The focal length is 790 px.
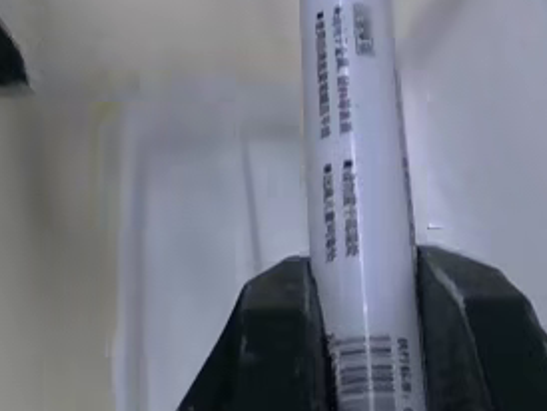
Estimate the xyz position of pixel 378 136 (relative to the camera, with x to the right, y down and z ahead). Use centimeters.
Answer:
(1.3, -0.9, 9.9)

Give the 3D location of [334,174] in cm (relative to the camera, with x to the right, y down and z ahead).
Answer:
(0.8, -0.4, 9.7)

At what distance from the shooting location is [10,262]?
256 millimetres

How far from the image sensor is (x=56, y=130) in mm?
296

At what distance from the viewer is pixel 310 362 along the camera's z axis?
7.1 centimetres

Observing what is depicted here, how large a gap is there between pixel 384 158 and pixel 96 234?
0.18 metres

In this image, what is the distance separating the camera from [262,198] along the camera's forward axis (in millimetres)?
278

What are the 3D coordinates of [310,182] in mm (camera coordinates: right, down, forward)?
(5, -3, 101)

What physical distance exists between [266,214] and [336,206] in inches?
7.04

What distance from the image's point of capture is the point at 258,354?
0.07 meters

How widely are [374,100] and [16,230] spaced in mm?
192

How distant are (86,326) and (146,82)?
11.2 cm

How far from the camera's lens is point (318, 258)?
9.3 cm

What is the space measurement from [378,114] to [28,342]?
0.558ft

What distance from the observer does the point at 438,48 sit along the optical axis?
28.7cm

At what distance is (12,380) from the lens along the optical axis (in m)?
0.23

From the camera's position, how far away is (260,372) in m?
0.07
